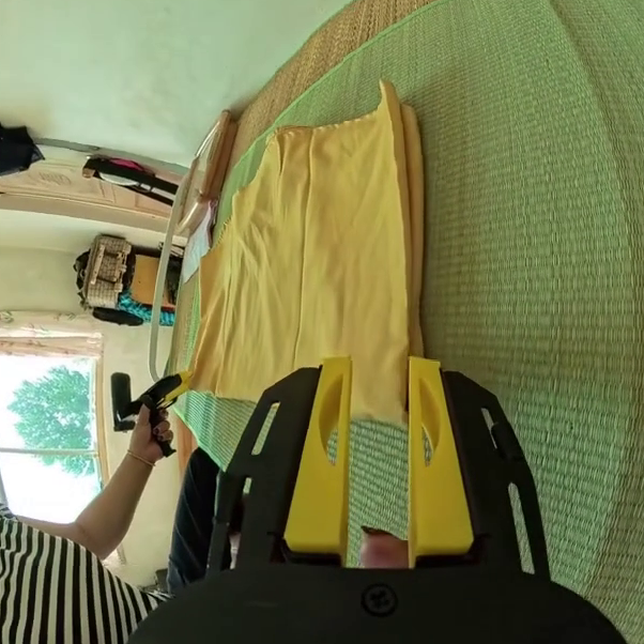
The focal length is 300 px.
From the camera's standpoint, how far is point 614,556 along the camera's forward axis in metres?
0.11

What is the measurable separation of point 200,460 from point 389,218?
0.85 meters

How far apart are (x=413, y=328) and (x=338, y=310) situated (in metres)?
0.12

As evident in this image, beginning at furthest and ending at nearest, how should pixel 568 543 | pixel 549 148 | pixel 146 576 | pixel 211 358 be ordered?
pixel 146 576 > pixel 211 358 > pixel 549 148 > pixel 568 543

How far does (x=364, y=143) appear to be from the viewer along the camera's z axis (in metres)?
0.43

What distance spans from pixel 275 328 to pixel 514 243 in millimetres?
399

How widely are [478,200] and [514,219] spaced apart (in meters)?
0.05

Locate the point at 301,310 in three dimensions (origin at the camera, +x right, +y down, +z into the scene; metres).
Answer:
(-0.033, -0.018, 0.469)

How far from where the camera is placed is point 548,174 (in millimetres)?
219

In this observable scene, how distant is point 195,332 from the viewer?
45.05 inches

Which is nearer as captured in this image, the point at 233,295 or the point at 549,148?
the point at 549,148

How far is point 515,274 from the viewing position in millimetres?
242

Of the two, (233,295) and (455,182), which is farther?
(233,295)

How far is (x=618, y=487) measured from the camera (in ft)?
0.41

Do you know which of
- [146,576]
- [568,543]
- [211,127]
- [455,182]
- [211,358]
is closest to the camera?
[568,543]

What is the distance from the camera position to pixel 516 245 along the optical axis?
0.24 metres

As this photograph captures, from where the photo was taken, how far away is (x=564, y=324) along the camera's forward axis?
7.75 inches

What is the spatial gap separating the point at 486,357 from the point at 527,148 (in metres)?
0.23

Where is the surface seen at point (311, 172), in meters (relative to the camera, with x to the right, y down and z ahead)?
(-0.026, -0.266, 0.514)

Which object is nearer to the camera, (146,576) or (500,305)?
(500,305)

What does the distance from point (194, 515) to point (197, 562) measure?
0.436ft

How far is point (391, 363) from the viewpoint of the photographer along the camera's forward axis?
0.31m

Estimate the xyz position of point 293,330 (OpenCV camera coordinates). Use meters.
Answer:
(-0.045, 0.012, 0.481)
